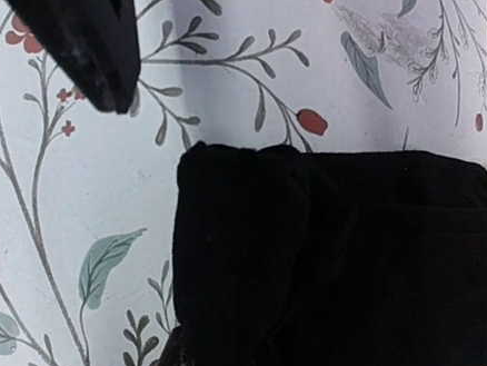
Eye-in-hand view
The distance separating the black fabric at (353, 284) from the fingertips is 4.1 cm.
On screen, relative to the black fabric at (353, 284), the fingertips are lower.
